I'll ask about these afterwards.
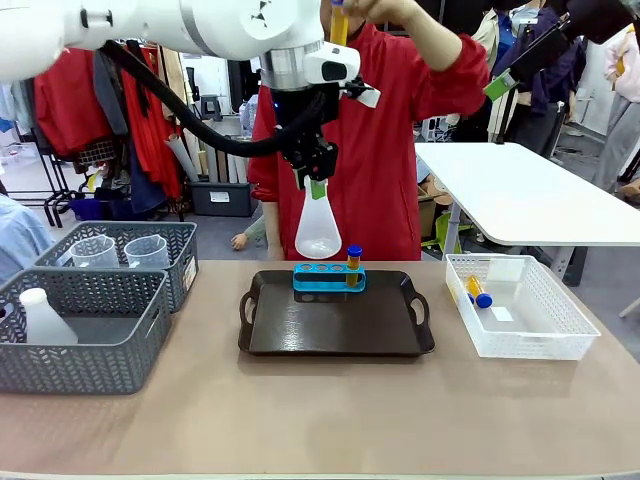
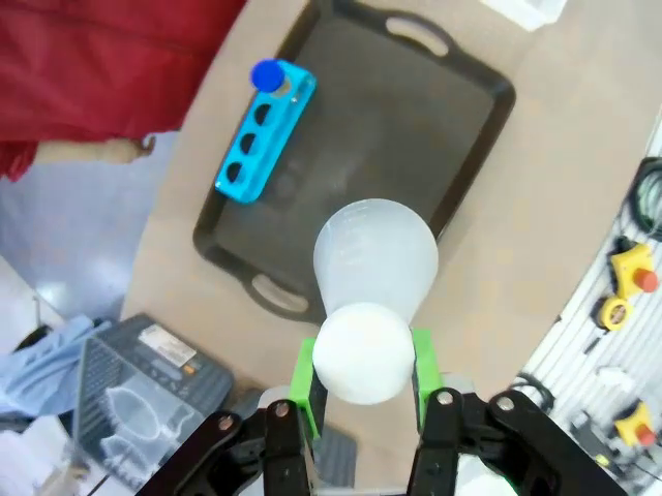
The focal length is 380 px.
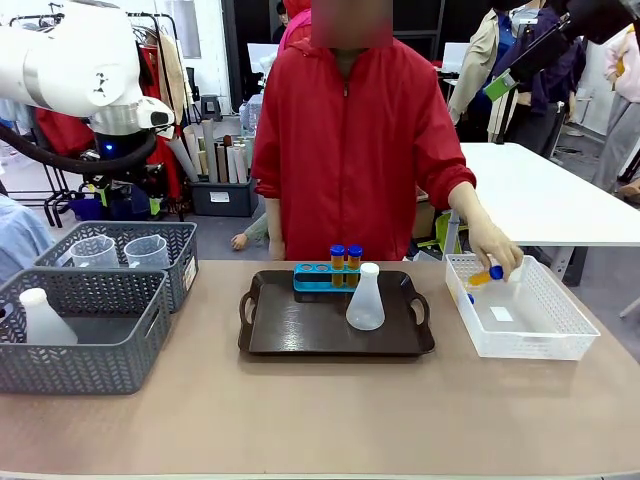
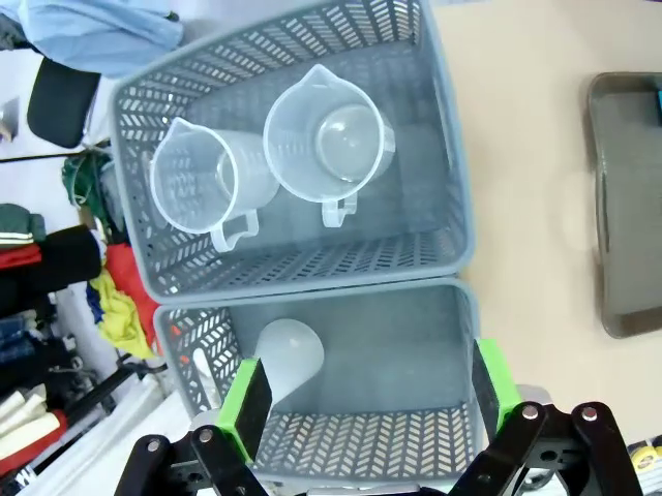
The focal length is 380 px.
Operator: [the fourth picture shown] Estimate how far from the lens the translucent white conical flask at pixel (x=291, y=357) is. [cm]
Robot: 39.9 centimetres
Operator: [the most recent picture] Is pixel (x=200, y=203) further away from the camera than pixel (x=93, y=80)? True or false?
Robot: false
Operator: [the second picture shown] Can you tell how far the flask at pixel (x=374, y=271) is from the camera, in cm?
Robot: 17.1 centimetres
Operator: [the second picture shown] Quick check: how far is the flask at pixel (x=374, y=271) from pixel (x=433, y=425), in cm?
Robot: 8.8 centimetres
